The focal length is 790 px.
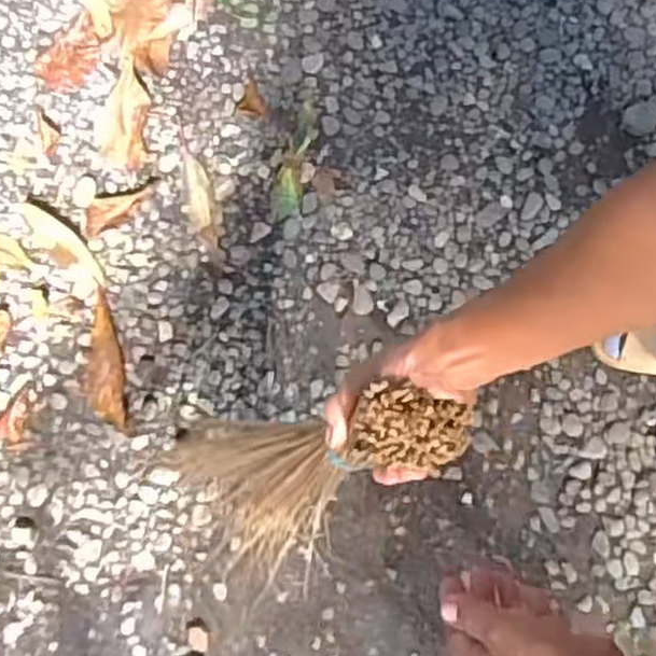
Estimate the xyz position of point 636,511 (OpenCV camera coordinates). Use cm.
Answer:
(48.2, 27.2, 123.2)

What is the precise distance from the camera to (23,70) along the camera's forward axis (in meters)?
1.39

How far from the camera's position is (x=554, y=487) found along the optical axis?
1252 mm

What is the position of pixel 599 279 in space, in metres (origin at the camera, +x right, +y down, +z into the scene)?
(0.144, -0.027, 0.402)

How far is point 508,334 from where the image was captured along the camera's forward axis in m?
0.48

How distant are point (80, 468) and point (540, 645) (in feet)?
3.28

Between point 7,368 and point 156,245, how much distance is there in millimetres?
298

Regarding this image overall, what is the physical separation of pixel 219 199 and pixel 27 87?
395mm

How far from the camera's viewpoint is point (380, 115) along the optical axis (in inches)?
51.05

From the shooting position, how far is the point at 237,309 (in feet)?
4.34

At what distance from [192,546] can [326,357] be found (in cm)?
34.3

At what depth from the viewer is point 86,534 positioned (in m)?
1.35

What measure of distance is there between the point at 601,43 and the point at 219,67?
2.165 ft

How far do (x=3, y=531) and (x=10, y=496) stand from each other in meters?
0.05

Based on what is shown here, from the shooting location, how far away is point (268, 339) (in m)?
1.32

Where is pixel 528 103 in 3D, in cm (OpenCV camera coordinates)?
(34.2, -38.2, 125.7)

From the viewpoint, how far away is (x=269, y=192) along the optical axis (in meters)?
1.32

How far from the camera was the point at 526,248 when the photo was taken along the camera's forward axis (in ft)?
4.09
